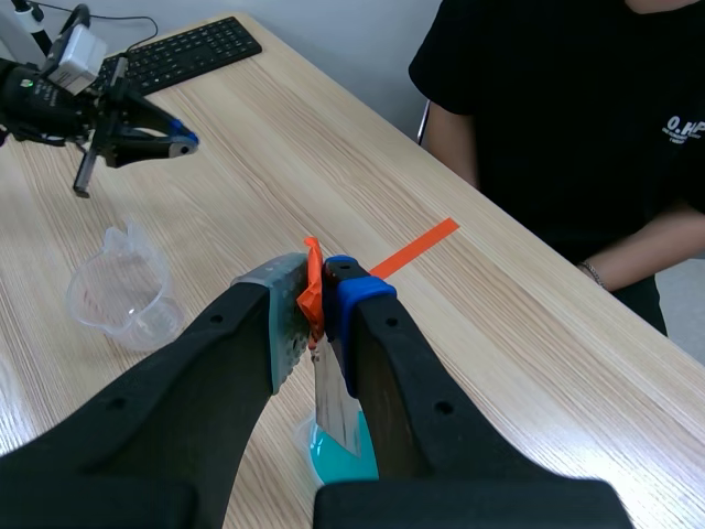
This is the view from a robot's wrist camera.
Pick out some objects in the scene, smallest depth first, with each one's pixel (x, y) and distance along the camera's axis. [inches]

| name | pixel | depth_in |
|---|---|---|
| clear plastic cup | [122, 291] | 19.6 |
| orange strip | [393, 263] | 20.6 |
| black keyboard | [167, 62] | 28.9 |

